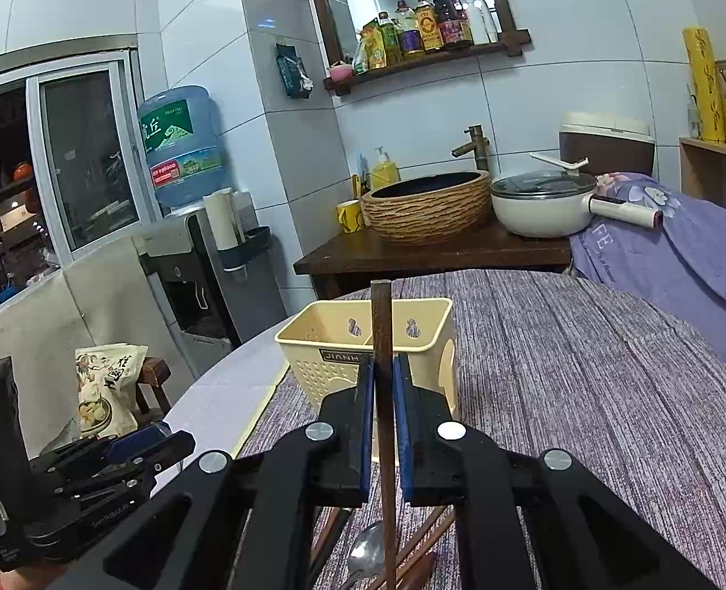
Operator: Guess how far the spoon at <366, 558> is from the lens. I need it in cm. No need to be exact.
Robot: 22 cm
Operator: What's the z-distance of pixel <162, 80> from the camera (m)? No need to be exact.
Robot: 1.04 m
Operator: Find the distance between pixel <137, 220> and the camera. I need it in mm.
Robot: 1090 mm
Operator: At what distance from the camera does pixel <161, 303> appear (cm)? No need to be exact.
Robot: 115 cm
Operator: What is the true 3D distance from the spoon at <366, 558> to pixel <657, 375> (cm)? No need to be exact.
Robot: 36 cm
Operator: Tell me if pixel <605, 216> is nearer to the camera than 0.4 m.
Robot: Nope
